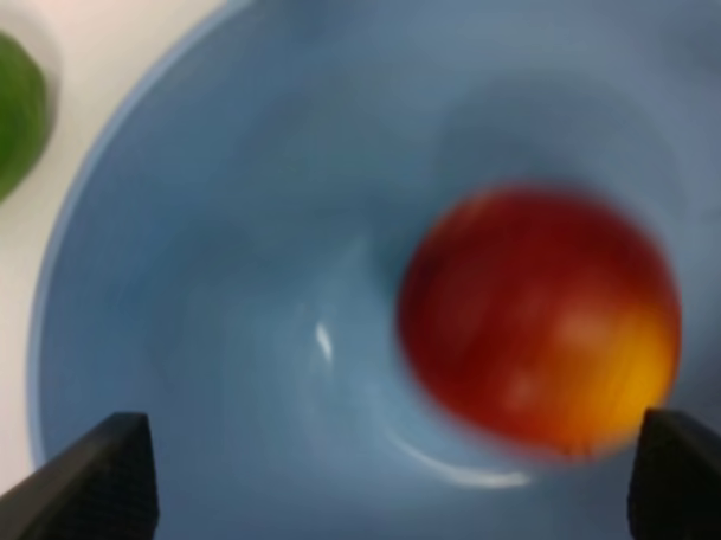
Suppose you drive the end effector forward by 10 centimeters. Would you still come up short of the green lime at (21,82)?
Yes

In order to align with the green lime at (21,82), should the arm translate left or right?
left

